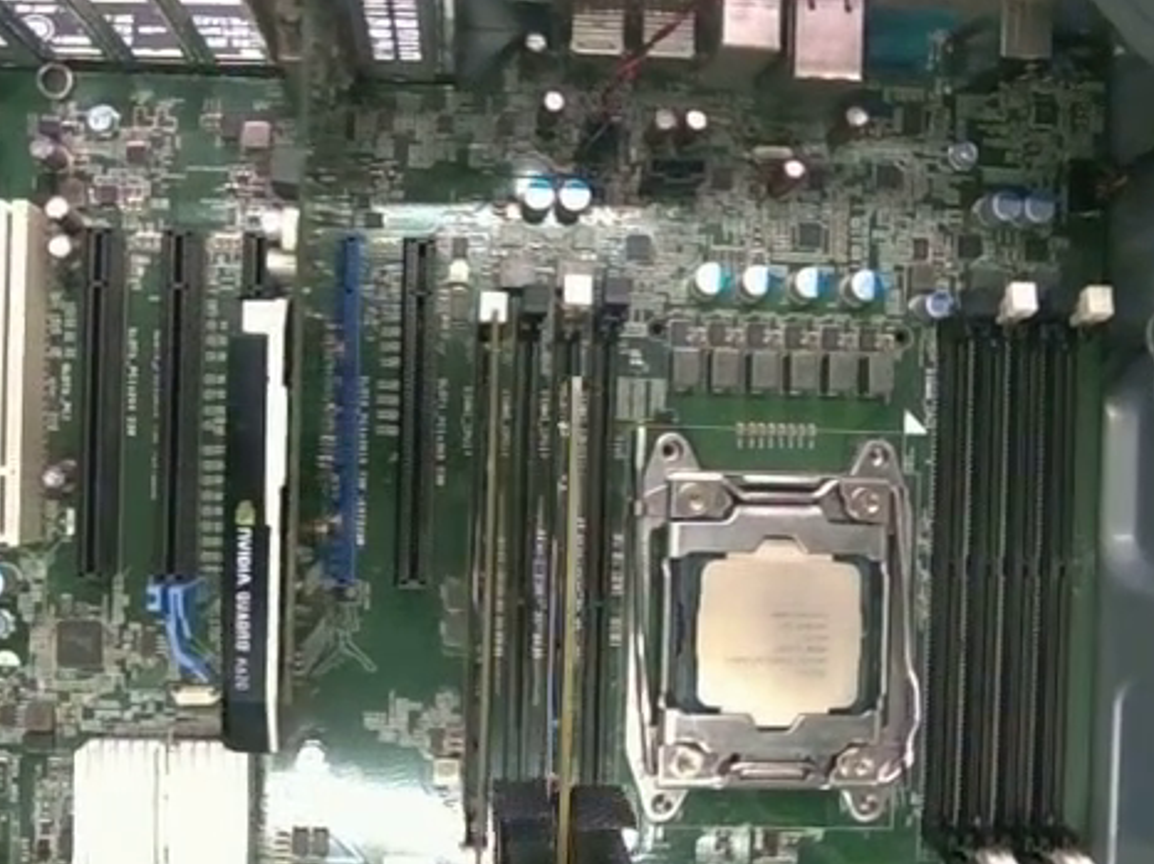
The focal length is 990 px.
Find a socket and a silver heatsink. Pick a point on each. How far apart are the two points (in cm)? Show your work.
Socket: pixel (776, 635), depth ≈ 25.6 cm
Silver heatsink: pixel (154, 820), depth ≈ 24.7 cm
Gap in the image plane ≈ 16.6 cm
Depth gap = 25.6 - 24.7 = 0.9 cm
Distance = √(gap in the image plane² + depth gap²) = √(16.6² + 0.9²) = 16.6 cm
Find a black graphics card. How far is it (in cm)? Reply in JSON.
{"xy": [256, 513], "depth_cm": 18.8}
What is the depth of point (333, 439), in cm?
25.5
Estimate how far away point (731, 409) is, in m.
0.26
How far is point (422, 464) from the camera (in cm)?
25.6
